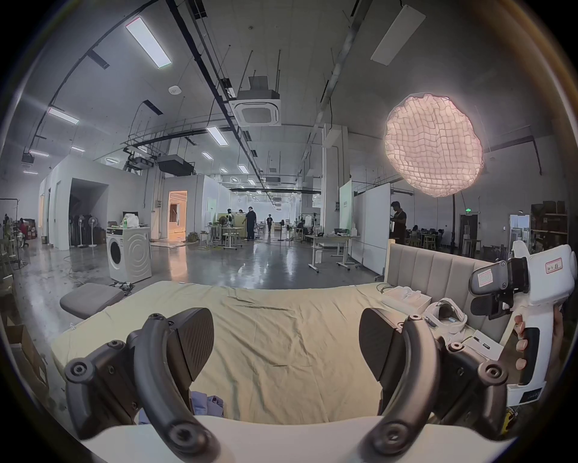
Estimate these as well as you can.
does the surface at (208, 226) exceed 20m in distance from the camera
(yes/no)

No

How far is the surface at (233, 157) from where the picture was taken, in metres? Answer in a sentence.

The surface at (233, 157) is at a depth of 7.23m.

I'd like the distance from the camera to the surface at (206, 108). Report lengths in metres. Answer in a sentence.

The surface at (206, 108) has a depth from the camera of 4.45m.

